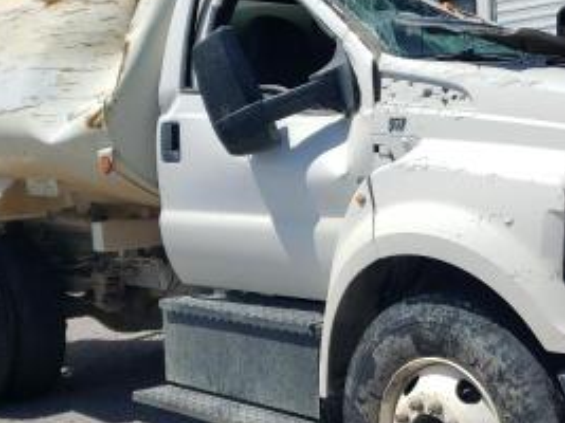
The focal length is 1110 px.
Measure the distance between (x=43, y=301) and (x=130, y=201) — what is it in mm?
1250

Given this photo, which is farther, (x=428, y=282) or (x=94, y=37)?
(x=94, y=37)

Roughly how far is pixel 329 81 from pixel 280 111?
23 cm

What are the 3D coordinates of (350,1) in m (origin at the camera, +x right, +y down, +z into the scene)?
(0.30, -0.90, 4.87)

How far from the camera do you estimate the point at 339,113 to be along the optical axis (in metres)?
4.52

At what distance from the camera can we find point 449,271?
395 cm

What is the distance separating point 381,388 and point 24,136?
286cm

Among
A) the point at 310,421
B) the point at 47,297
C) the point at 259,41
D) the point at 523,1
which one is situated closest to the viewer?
the point at 310,421

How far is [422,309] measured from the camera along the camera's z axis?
386 centimetres

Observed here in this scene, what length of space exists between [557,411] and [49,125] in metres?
3.38

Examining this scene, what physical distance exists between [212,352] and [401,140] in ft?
4.88

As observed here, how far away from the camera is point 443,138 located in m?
4.01

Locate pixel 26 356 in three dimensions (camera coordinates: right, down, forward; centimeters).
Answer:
(-151, 87, 684)

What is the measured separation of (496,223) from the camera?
3.60m

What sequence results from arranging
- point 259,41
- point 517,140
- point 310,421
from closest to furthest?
point 517,140 → point 310,421 → point 259,41

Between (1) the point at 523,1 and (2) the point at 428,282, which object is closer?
(2) the point at 428,282

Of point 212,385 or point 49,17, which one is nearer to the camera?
point 212,385

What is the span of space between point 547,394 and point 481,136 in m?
0.97

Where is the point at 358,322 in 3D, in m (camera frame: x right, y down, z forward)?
(0.30, 0.43, 4.33)

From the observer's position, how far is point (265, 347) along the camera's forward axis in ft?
15.6

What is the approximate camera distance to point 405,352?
390cm

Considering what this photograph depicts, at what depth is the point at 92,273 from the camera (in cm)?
694

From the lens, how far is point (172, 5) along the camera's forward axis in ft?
18.7
